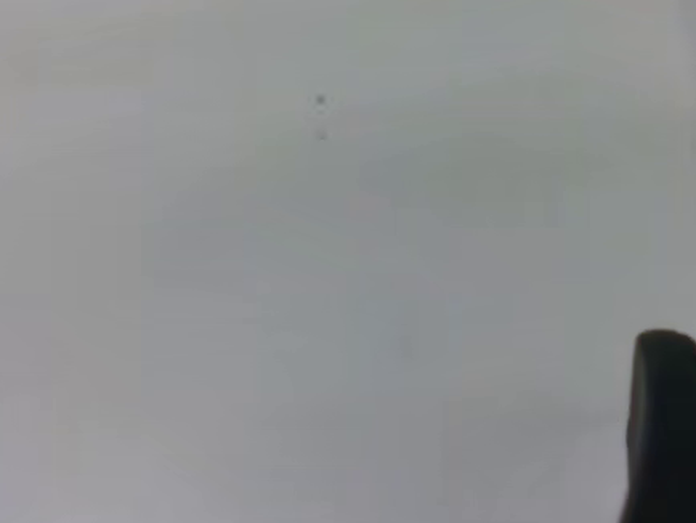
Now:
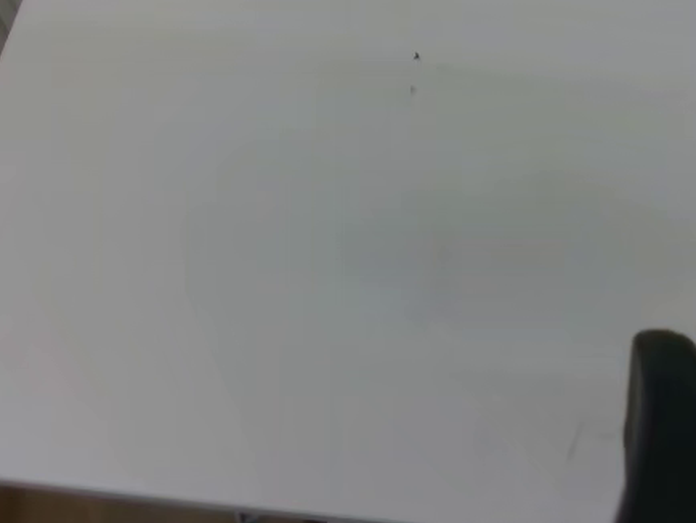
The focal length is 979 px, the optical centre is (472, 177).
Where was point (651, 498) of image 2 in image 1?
on the gripper
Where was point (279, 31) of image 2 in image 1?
[177, 109]
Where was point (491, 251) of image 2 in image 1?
[437, 278]
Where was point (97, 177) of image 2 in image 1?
[40, 305]
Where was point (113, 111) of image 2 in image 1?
[36, 235]
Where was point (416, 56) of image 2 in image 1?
[318, 100]
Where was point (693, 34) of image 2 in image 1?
[578, 8]
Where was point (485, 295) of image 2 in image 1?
[441, 323]
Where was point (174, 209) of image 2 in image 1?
[123, 318]
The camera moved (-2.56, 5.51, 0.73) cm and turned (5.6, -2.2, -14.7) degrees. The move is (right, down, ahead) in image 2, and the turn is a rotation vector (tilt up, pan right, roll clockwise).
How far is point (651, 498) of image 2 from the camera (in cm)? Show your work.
Match in image 1: it moves with the camera, so can't triangulate
Depth by eye: about 8.9 cm
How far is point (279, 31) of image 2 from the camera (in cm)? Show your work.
Match in image 1: (177, 109)
Lens distortion: small
Corrected for the turn = (177, 109) rotated by (-5.6, 2.2, 14.7) degrees = (233, 137)
Parallax in y = 137 - 31 = 106 px
Pixels from centre = 137 - 177 = -40 px
Depth = (focal length * move down - pixels from centre * move ahead) / parallax = (979 * 5.51 - (-40) * 0.73) / 106 = (5394.29 - (-29.2)) / 106 = 5423.49 / 106 = 51.2 cm
